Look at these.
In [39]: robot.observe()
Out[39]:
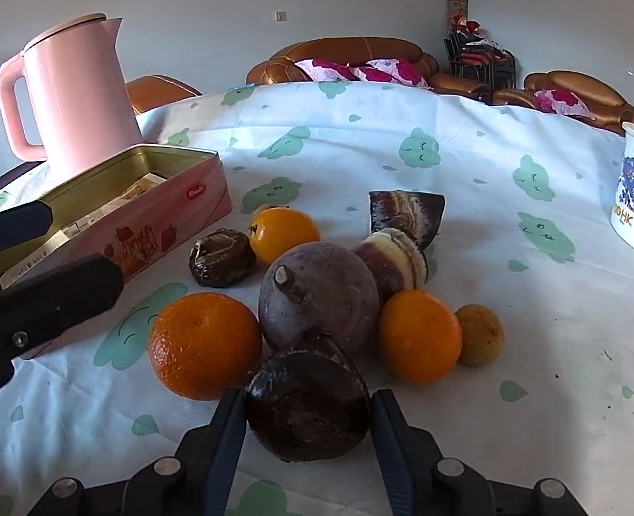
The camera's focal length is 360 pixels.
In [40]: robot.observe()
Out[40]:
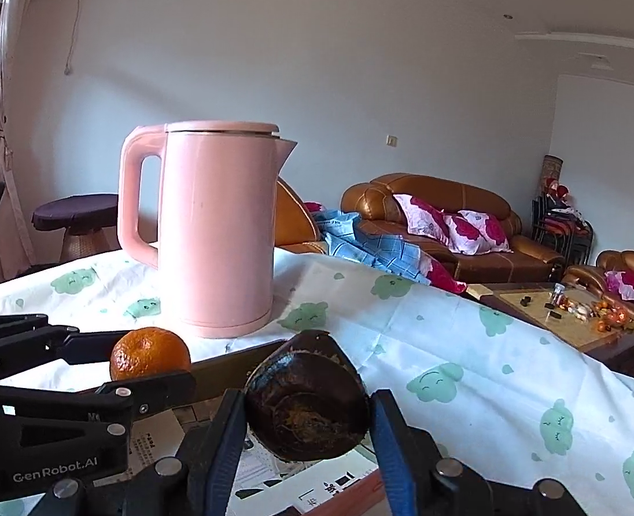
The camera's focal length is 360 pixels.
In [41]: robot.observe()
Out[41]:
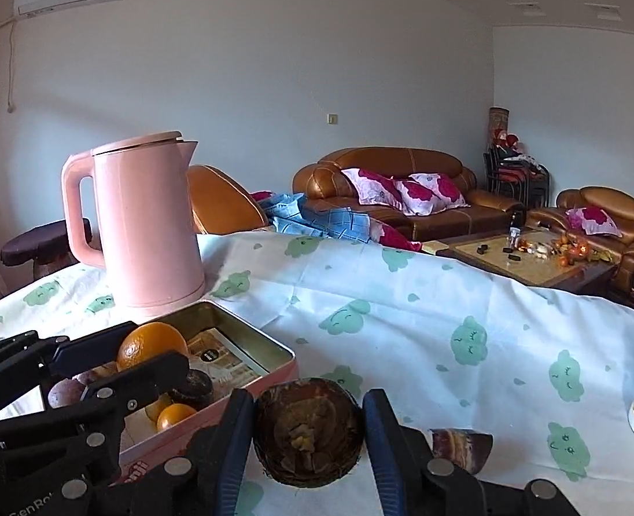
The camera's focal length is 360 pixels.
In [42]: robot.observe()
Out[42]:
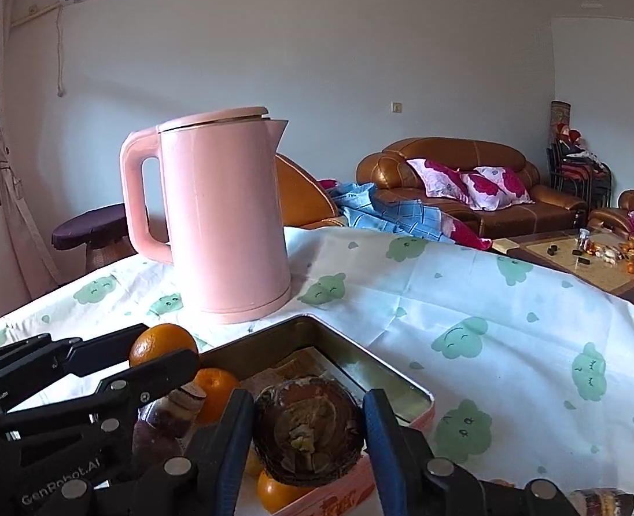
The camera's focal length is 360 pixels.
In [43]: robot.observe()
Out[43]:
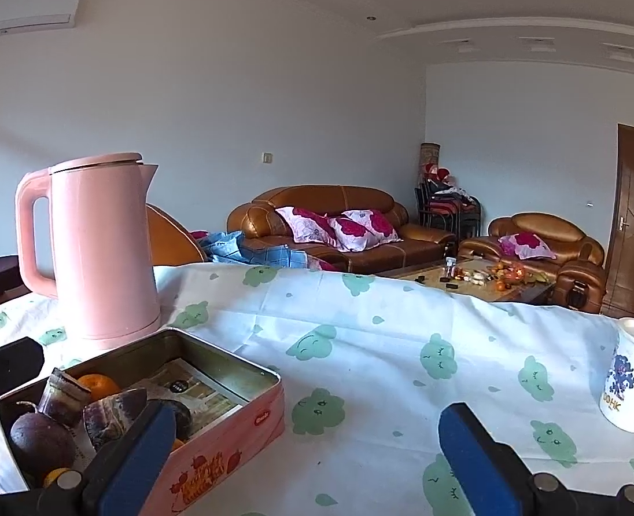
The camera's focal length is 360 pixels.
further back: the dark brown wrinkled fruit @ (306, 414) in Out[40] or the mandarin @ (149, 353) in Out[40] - The mandarin.
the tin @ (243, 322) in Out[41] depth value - 0.320 meters.
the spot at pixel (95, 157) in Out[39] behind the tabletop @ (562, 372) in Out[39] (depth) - 0.241 meters.
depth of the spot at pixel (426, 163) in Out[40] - 3.072 meters.
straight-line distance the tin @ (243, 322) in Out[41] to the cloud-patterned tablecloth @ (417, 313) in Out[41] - 0.203 meters.
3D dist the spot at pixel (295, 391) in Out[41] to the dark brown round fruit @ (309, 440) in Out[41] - 0.018 meters.
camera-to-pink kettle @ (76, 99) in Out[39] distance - 0.329 meters.
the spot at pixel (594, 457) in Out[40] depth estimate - 0.232 meters.
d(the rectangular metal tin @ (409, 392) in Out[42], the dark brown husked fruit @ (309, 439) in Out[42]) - 0.149 meters.
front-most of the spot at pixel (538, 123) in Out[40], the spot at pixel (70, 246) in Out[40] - The spot at pixel (70, 246) in Out[40].
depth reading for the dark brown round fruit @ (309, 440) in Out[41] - 0.094 meters.
